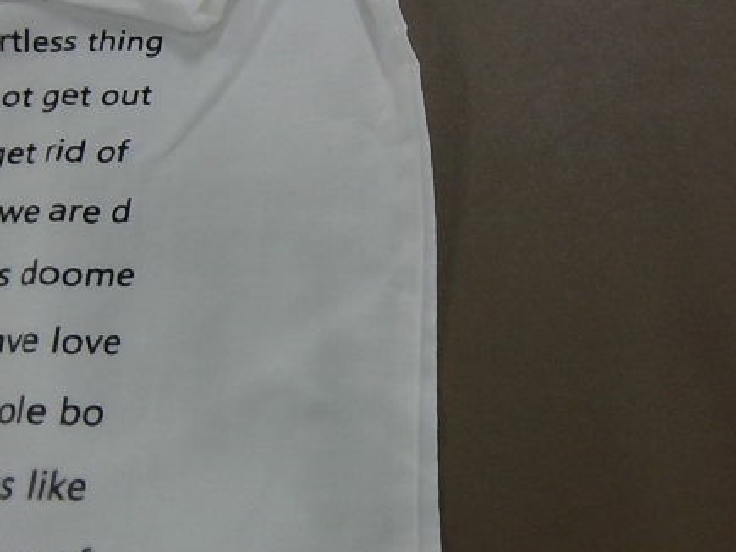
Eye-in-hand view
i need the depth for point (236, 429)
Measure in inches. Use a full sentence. Measured from the camera, point (236, 429) is 9.7 in away.
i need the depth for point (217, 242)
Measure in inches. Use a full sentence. Measured from the camera, point (217, 242) is 10.4 in away.
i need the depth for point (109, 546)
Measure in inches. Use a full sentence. Measured from the camera, point (109, 546) is 9.4 in away.
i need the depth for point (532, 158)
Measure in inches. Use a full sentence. Measured from the camera, point (532, 158) is 10.2 in away.
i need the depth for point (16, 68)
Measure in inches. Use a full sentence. Measured from the camera, point (16, 68) is 11.4 in away.
